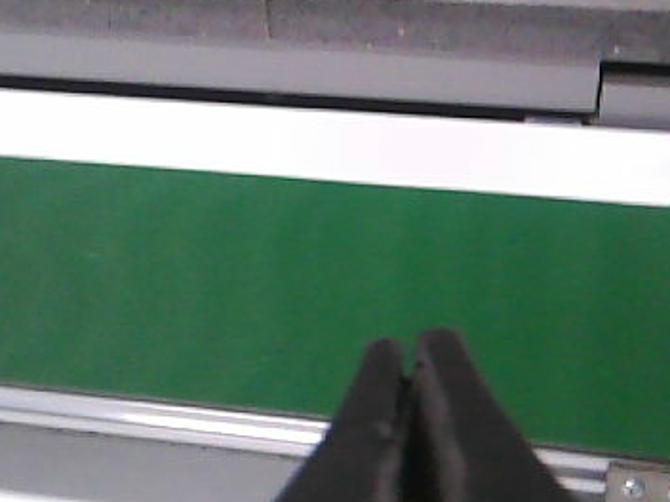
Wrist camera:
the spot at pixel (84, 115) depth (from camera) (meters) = 0.672
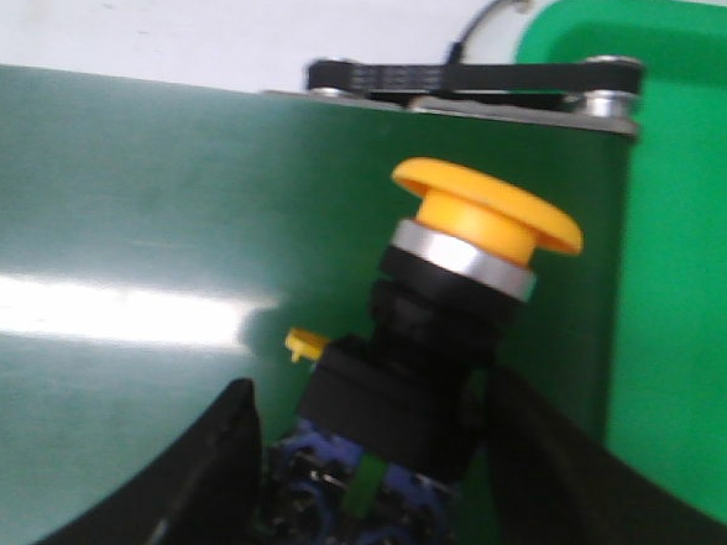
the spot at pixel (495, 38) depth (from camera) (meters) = 0.271
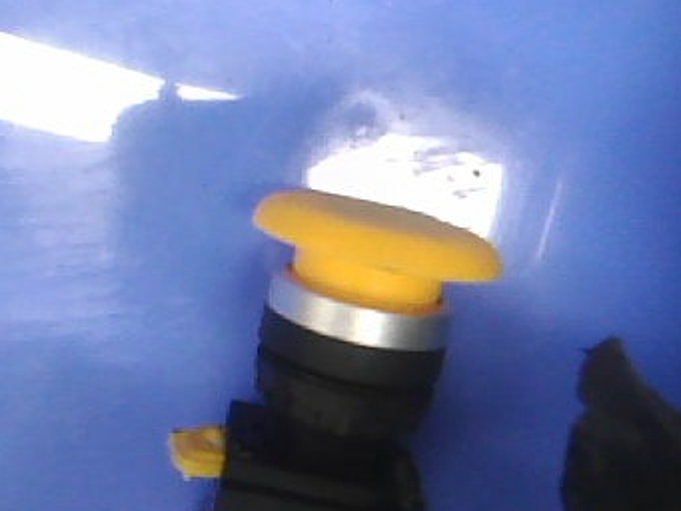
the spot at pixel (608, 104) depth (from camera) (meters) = 0.177
